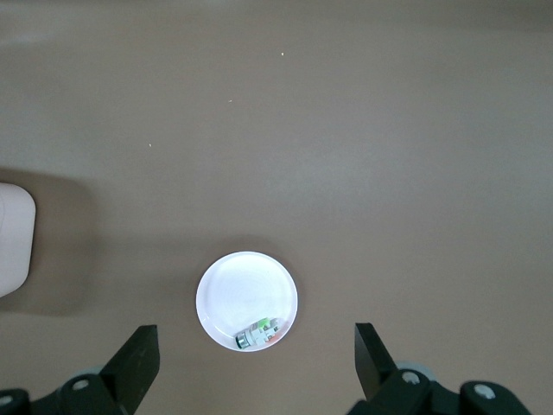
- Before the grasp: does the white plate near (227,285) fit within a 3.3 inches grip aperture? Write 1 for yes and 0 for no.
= 0
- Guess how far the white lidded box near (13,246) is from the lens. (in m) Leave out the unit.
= 0.542
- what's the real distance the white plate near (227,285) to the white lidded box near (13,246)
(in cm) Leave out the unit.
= 35.8
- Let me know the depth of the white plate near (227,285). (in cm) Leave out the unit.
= 61.9
